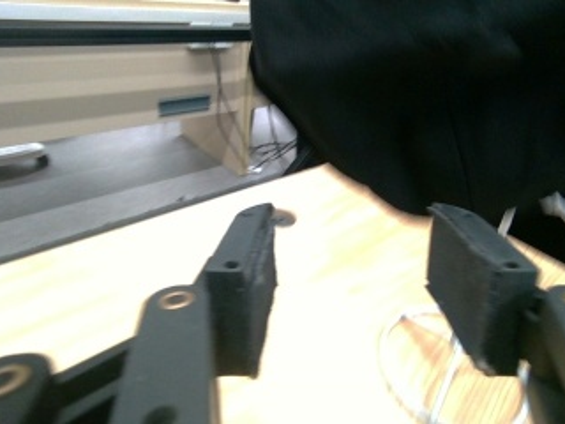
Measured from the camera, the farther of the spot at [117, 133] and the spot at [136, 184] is the spot at [117, 133].
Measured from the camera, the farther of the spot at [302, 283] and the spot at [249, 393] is the spot at [302, 283].
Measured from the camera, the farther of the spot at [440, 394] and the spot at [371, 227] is the spot at [371, 227].
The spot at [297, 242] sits 48.1 centimetres from the camera.
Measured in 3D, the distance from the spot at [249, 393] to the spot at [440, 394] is 16.2 centimetres.
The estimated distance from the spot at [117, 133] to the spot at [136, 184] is 58.8 centimetres.
